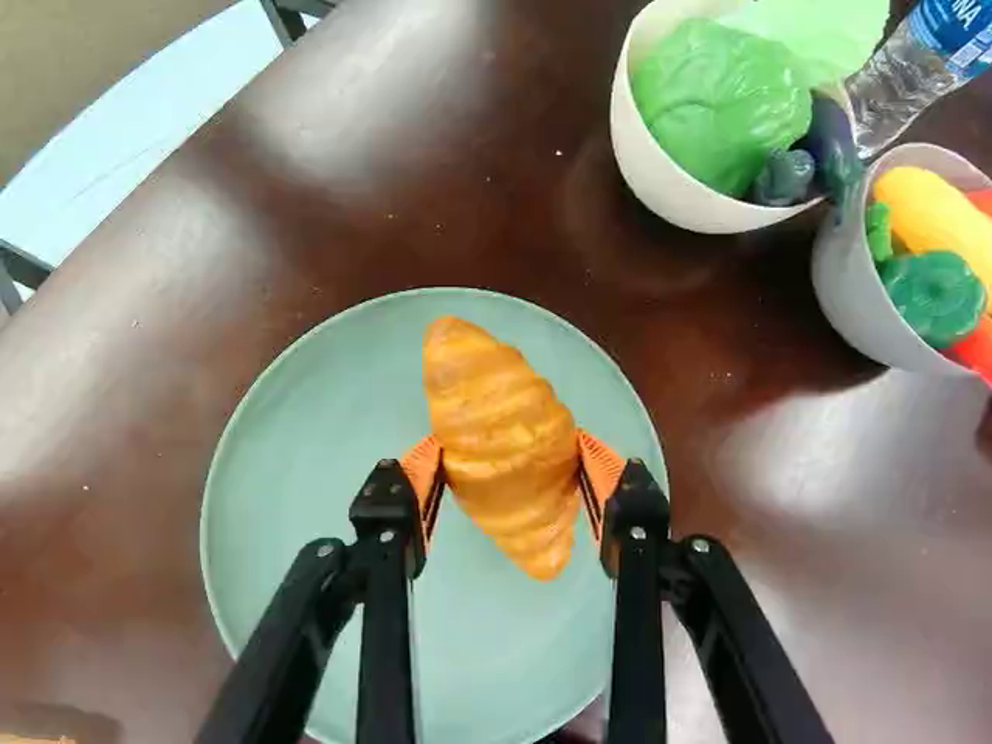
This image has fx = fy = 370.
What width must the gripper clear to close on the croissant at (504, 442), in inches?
It's about 2.5 in across.
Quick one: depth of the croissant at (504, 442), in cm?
Maybe 15.7 cm.
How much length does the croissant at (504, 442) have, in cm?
13.6 cm.
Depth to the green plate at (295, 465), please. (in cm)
That's 20.7 cm.
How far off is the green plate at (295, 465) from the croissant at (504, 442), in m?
Approximately 0.131 m.
